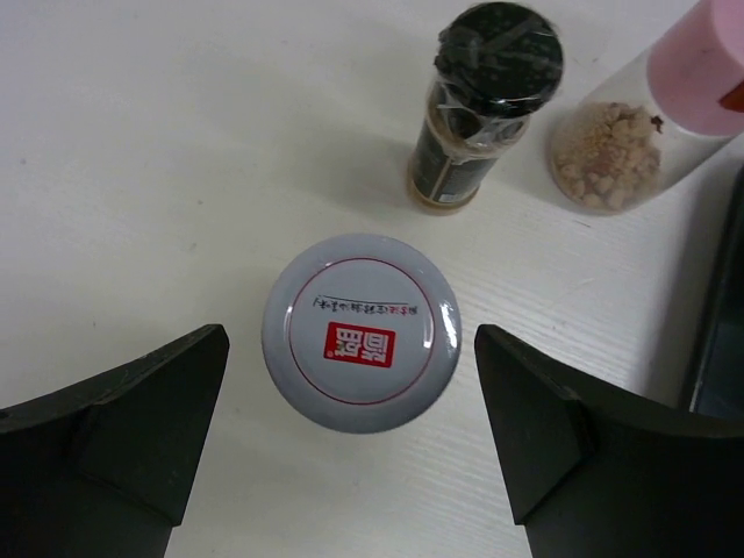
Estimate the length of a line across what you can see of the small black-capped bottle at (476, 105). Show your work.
Real span ≈ 3.6 cm
Opposite edges: (429, 95), (530, 118)
Span in pixels = √((530 − 429)² + (118 − 95)²) = 104 px
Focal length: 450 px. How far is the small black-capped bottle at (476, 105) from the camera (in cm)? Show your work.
Distance = focal length × real span ÷ span in pixels = 450 × 3.6 ÷ 104 = 15.6 cm
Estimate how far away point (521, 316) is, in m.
0.236
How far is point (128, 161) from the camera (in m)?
0.243
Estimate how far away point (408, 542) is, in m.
0.216
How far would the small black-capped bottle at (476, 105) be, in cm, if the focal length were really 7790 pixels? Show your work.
Distance = focal length × real span ÷ span in pixels = 7790 × 3.6 ÷ 104 = 269.7 cm
